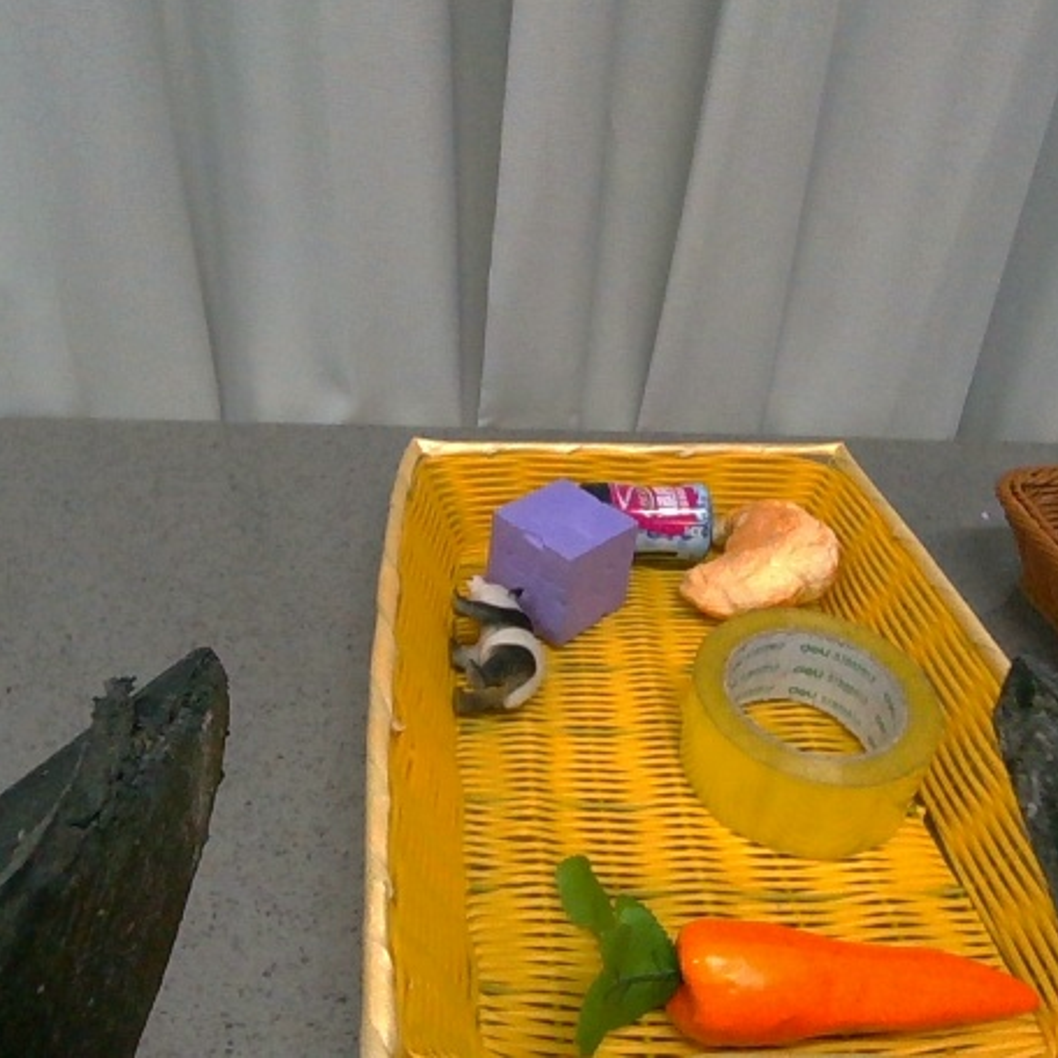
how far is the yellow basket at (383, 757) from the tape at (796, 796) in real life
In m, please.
Looks like 0.171m.
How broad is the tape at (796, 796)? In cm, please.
Just about 10.3cm.
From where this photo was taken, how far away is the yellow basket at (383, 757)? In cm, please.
Roughly 35.1cm.
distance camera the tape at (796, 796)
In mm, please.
The tape at (796, 796) sits about 383mm away.
